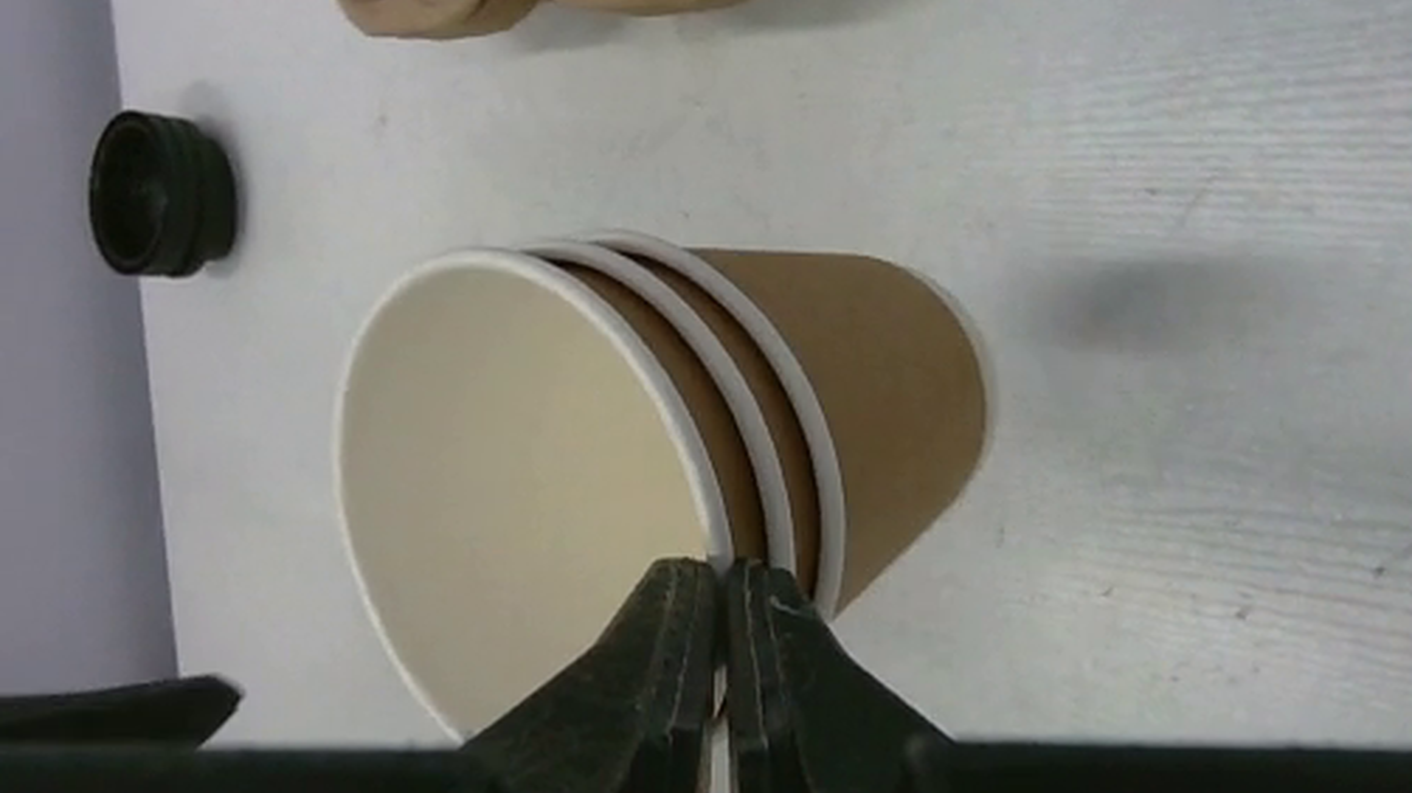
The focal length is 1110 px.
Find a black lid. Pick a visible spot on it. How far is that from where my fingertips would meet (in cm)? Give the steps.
Where the fingertips would meet: pixel (706, 526), depth ~ 14.9 cm
Black lid: pixel (161, 178), depth ~ 58.3 cm
Forward = object depth - fingertip depth = 58.3 - 14.9 = 43.4 cm
Right of the fingertips ~ -29.7 cm
Down from the fingertips ~ -12.9 cm
Distance = sqrt(forward**2 + right**2 + down**2) = sqrt(43.4**2 + (-29.7)**2 + (-12.9)**2) = 54.1 cm
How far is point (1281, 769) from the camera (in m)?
0.032
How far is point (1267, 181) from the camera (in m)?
0.276
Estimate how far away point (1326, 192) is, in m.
0.267
